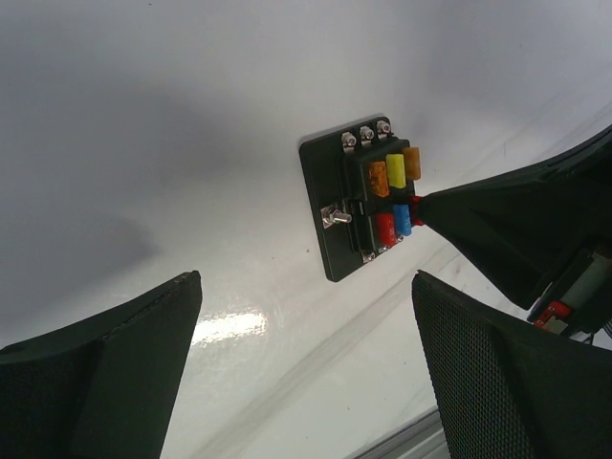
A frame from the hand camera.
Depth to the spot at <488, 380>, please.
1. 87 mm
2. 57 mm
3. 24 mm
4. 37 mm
1
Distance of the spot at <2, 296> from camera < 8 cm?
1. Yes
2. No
2
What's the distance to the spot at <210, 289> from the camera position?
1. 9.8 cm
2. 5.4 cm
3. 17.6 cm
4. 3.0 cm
3
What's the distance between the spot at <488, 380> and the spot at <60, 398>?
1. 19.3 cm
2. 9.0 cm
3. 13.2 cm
2
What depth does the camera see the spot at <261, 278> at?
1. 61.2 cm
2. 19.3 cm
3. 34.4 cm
2
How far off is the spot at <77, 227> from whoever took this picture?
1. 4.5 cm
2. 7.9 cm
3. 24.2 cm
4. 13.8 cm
4
